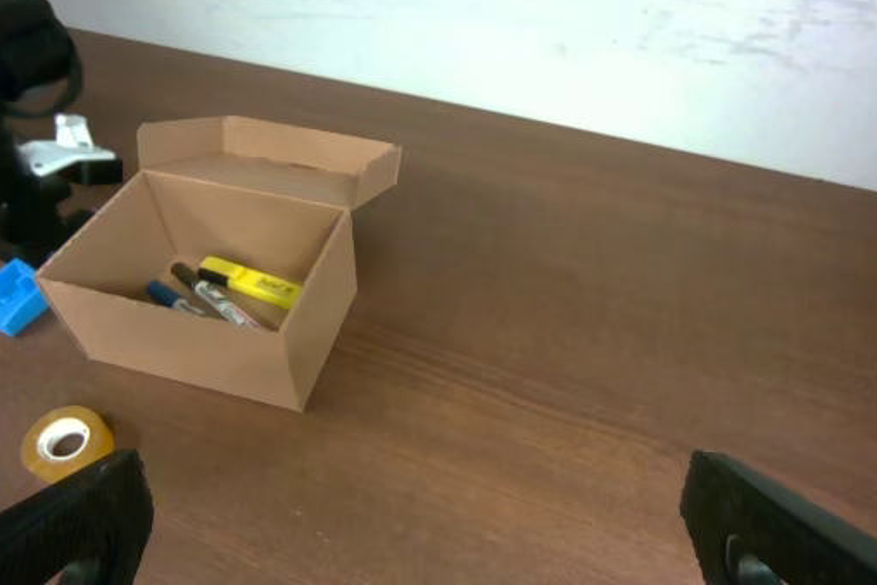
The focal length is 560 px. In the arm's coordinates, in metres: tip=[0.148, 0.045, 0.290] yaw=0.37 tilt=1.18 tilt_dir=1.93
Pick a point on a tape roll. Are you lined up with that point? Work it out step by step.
Tape roll: pixel (68, 440)
Going straight down, the gripper lands: below the image
Offset right in the image: about -0.259 m
Offset up in the image: about 0.149 m
Image right, in the arm's axes = (cos(yaw), sin(yaw)) = (cos(0.37), sin(0.37)) = (0.932, 0.362)
Image up, in the arm's axes = (-sin(yaw), cos(yaw)) = (-0.362, 0.932)
Move = offset right * image right + offset up * image up = -0.259 * (0.932, 0.362) + 0.149 * (-0.362, 0.932) = (-0.295, 0.045) m
Target = tip + move = (0.148, 0.045) + (-0.295, 0.045) = (-0.147, 0.090) m
Distance to move = sqrt((-0.295)^2 + 0.045^2) = 0.298 m
Lined up (within 0.02 m)? 0.298 >= 0.02, so no
